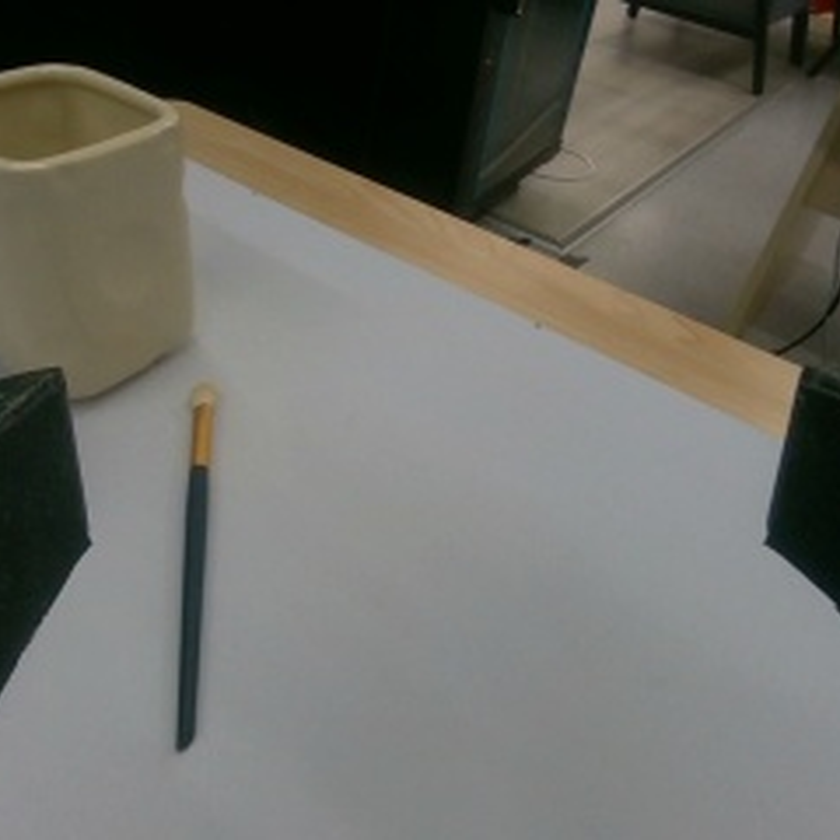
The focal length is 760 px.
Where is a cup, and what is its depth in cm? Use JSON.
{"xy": [78, 257], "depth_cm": 27.6}
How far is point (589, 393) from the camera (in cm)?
36.0
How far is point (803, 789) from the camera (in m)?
0.228
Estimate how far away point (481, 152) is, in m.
1.627
